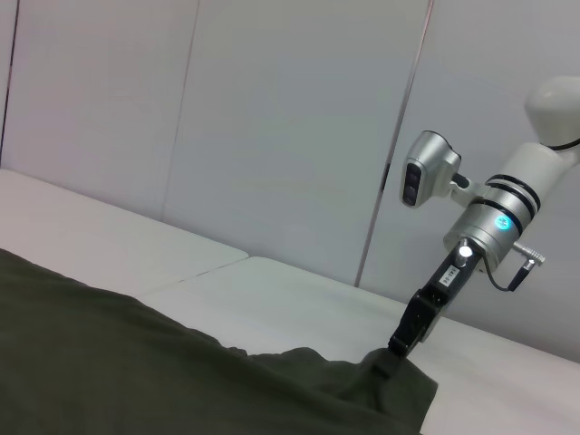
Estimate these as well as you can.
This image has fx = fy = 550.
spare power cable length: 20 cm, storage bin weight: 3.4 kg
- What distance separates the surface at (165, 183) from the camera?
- 94.7 cm
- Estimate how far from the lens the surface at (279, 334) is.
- 60.2 cm
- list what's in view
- robot arm with gripper, wrist camera, cloth, table, wall panels
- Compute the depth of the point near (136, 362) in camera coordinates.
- 47.2 cm
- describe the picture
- A robot arm with a camera on its wrist reaches its black gripper down to the edge of a dark cloth on a pale table, with plain panels behind.
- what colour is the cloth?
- The cloth is dark olive green.
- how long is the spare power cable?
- 20 cm
